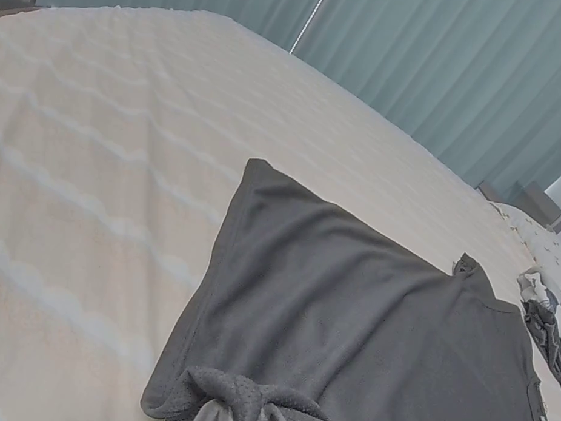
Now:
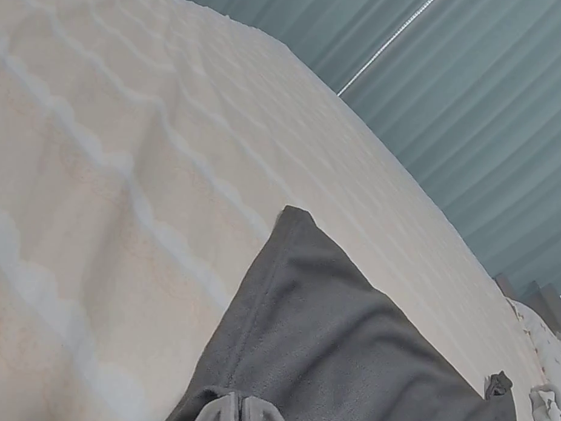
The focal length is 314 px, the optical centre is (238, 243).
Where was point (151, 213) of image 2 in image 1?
[166, 182]
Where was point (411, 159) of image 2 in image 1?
[374, 93]
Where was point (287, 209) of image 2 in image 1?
[249, 162]
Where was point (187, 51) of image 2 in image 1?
[151, 61]
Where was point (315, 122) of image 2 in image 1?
[268, 87]
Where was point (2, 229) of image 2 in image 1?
[93, 205]
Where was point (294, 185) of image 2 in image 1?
[256, 144]
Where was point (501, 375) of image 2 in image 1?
[464, 255]
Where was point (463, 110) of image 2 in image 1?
[412, 37]
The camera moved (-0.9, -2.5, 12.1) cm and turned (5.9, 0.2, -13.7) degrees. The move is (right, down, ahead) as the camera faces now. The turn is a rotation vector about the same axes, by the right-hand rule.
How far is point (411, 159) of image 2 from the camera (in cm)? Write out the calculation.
Match in image 1: (374, 93)
Lens distortion: too large to triangulate
Depth ≈ 141.2 cm
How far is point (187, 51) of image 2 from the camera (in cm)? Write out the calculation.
Match in image 1: (151, 61)
Lens distortion: too large to triangulate
Depth ≈ 36.2 cm
